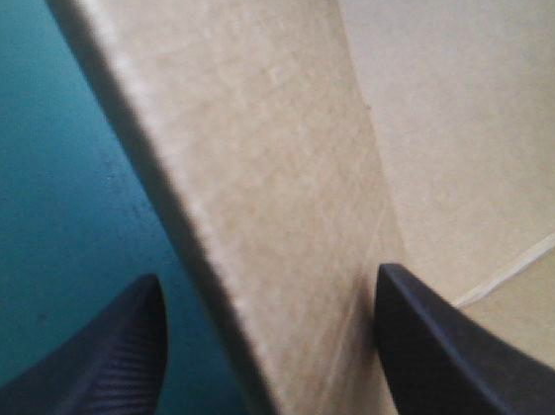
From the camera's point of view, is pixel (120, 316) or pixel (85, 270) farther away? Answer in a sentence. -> Of pixel (85, 270) and pixel (120, 316), the one with the larger depth is pixel (85, 270).
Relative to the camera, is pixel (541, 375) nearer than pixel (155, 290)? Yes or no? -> yes
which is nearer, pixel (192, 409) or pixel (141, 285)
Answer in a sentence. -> Pixel (192, 409) and pixel (141, 285) differ in depth, and the closer of them is pixel (141, 285).
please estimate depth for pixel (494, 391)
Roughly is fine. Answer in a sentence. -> Looking through the camera, pixel (494, 391) is about 69 millimeters away.
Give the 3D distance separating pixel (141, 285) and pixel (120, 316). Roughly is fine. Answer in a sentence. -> The direct distance between pixel (141, 285) and pixel (120, 316) works out to 15 millimeters.
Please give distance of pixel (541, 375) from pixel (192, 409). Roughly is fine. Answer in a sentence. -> Pixel (541, 375) and pixel (192, 409) are 274 millimeters apart.
